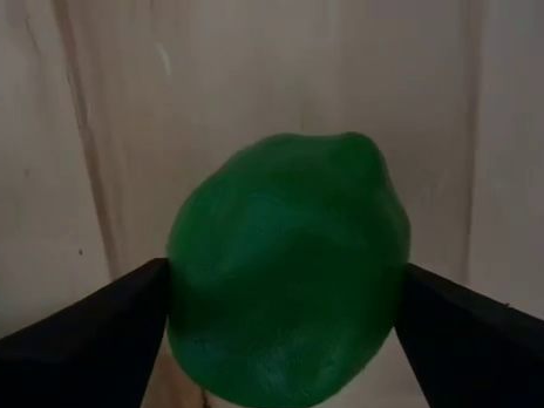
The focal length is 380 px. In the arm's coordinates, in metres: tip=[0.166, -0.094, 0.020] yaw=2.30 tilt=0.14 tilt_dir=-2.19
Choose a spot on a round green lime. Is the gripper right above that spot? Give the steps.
Round green lime: pixel (285, 270)
Where the gripper would land: (285, 280)
Error right in the image ≈ -0.001 m
Error up in the image ≈ 0.011 m
Image right, in the arm's axes = (cos(yaw), sin(yaw)) = (cos(2.30), sin(2.30)) = (-0.666, 0.746)
Image up, in the arm's axes = (-sin(yaw), cos(yaw)) = (-0.746, -0.666)
Move = error right · image right + error up · image up = -0.001 · (-0.666, 0.746) + 0.011 · (-0.746, -0.666) = (-0.008, -0.008) m
Target = tip + move = (0.166, -0.094) + (-0.008, -0.008) = (0.158, -0.102) m
Distance to move = √((-0.008)² + (-0.008)²) = 0.011 m
Lined up (within 0.02 m)? 0.011 < 0.02, so yes
